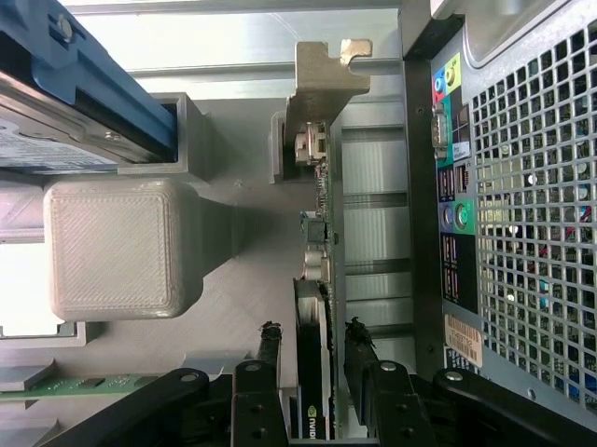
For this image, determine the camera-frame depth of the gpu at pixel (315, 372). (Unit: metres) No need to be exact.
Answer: 0.14m
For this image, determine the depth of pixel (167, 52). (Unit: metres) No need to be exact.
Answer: 0.22m
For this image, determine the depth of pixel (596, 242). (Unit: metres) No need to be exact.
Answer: 0.10m
